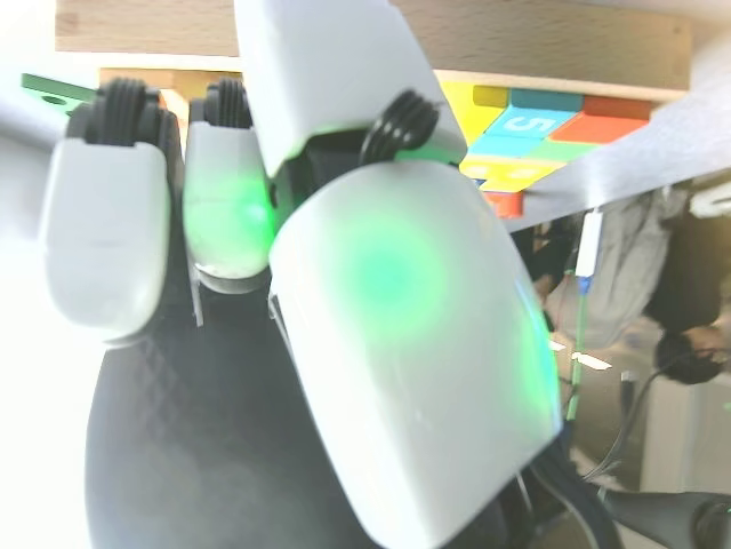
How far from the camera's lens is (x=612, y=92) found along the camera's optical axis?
138 millimetres

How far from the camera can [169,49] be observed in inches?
4.86

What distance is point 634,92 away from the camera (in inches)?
5.37

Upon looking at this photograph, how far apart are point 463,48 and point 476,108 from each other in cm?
2.3

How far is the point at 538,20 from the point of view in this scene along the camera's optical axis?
0.129 meters

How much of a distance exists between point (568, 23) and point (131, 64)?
0.539 ft

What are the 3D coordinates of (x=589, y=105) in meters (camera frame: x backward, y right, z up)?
(-0.144, 0.091, 0.078)

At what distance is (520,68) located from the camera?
0.432 ft

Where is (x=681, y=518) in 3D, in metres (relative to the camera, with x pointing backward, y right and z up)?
(-0.434, 0.402, -0.286)

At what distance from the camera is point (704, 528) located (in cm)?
41.3

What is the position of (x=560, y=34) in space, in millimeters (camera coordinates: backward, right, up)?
(-129, 72, 97)

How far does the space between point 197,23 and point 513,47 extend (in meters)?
0.115

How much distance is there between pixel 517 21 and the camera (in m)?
0.129

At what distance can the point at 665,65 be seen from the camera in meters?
0.132

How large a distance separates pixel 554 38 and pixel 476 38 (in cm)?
2.9

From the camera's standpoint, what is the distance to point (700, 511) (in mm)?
425

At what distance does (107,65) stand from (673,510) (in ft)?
2.288
